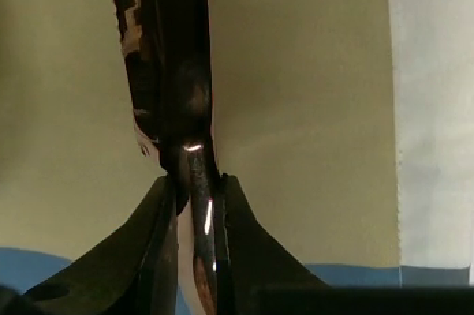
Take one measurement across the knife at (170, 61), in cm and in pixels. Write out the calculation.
True size ≈ 1.8 cm
Opposite edges: (126, 65), (210, 59)
Size in pixels = √((210 - 126)² + (65 - 59)²) = 84 px
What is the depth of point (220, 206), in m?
0.12
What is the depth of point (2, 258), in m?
0.23
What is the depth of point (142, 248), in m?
0.09
